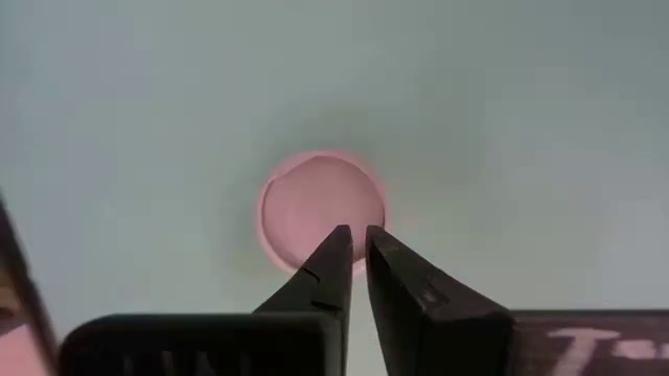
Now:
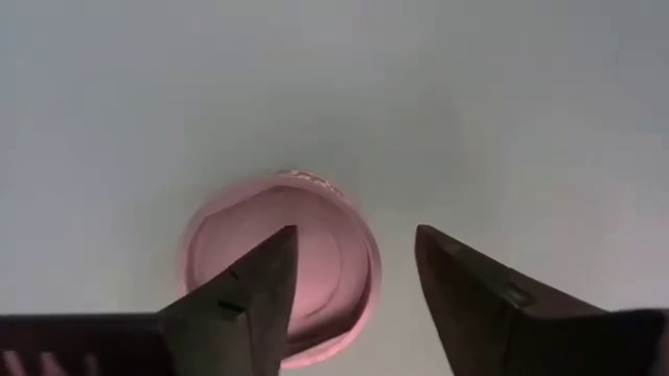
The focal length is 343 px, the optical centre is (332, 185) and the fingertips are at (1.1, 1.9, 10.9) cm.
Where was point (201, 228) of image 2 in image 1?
[267, 191]
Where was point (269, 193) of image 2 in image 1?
[313, 160]
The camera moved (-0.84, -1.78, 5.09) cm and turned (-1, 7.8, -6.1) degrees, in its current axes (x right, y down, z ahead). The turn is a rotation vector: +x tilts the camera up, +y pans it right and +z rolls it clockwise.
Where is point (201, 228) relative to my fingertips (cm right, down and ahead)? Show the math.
Same point in image 1: (267, 191)
Lens distortion: small
Corrected for the turn = (267, 191) rotated by (1, -7.8, 6.1) degrees = (217, 175)
Parallax in y = 175 - 228 = -53 px
Pixels from centre = 175 - 185 = -10 px
Depth = (focal length × move down - pixels from centre × move ahead) / parallax = (343 × (-1.78) - (-10) × 5.09) / (-53) = (-610.54 - (-50.9)) / (-53) = -559.64 / (-53) = 10.6 cm
Right of the camera = (x - centre x) × depth / focal length = (201 - 332) × 10.6 / 343 = -4.0 cm
Down from the camera = (y - centre y) × depth / focal length = (228 - 185) × 10.6 / 343 = 1.3 cm
From the fingertips = (right, down, depth) - fingertips = (-4.0, 1.3, 10.6) - (1.1, 1.9, 10.9) = (-5.1, -0.6, -0.3) cm
Is that point where the fingertips would close? no
